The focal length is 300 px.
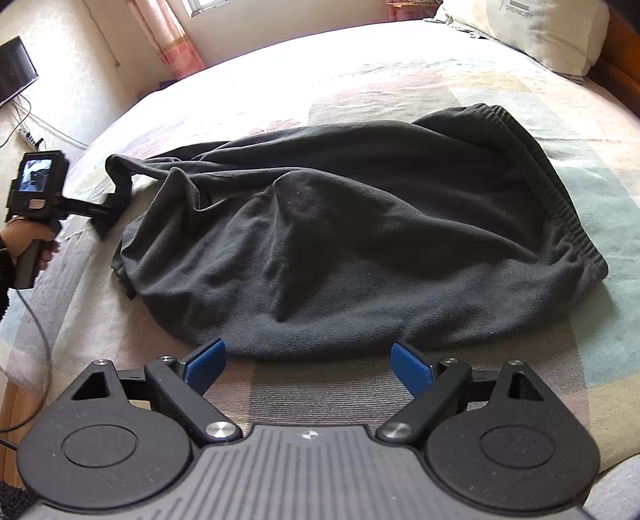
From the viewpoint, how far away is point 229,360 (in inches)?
8.69

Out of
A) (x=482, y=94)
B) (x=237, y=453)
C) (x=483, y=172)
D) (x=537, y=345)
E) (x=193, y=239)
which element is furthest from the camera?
(x=482, y=94)

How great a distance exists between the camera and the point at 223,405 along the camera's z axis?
20.0cm

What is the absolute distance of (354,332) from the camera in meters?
0.20

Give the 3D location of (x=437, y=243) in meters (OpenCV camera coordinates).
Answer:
(0.097, -0.024, 0.214)

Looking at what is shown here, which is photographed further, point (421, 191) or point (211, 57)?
point (211, 57)

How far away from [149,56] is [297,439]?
305.5 cm

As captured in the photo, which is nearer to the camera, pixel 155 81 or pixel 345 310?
pixel 345 310

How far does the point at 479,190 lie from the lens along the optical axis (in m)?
0.23

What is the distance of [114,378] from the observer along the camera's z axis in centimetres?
7.2

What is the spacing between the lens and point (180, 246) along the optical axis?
28.9 centimetres

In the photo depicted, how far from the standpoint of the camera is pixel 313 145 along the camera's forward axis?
1.036 ft

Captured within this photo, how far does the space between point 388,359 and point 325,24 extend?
2550 mm

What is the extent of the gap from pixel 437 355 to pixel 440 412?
4.93 inches

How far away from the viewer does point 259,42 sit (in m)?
1.88

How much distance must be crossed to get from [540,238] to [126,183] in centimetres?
56.8

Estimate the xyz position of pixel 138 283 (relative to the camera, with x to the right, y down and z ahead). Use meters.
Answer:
(-0.163, 0.008, 0.246)

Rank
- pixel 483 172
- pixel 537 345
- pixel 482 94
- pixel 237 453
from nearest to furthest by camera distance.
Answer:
pixel 237 453, pixel 537 345, pixel 483 172, pixel 482 94

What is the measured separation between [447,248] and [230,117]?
20.65 inches

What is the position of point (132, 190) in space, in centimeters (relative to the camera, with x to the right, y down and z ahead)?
(-33.8, -15.9, 47.4)

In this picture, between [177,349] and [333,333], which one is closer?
[333,333]

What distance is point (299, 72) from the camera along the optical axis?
627 millimetres

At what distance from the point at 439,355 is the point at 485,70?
60.0cm
